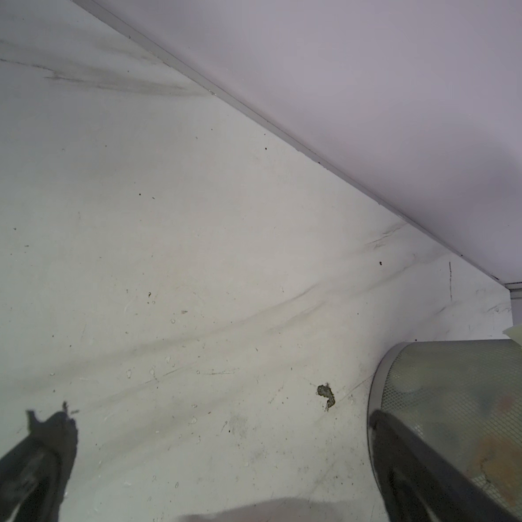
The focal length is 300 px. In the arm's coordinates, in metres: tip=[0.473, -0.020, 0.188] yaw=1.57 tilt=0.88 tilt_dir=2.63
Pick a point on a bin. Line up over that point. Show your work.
Bin: at (497, 413)
Going straight down, the gripper lands at: (119, 382)
Offset right in the picture ≈ 0.326 m
Offset up in the picture ≈ -0.032 m
Picture right, in the arm's axes = (cos(yaw), sin(yaw)) = (cos(1.57), sin(1.57)) = (0.001, 1.000)
Picture up, in the arm's axes = (-sin(yaw), cos(yaw)) = (-1.000, 0.001)
Move = offset right × picture right + offset up × picture up = 0.326 × (0.001, 1.000) + (-0.032) × (-1.000, 0.001) = (0.032, 0.326) m
Target = tip + move = (0.473, -0.020) + (0.032, 0.326) = (0.505, 0.306) m
Distance to move = √(0.032² + 0.326²) = 0.328 m
Lined up before the move (within 0.02 m)? 0.328 ≥ 0.02, so no
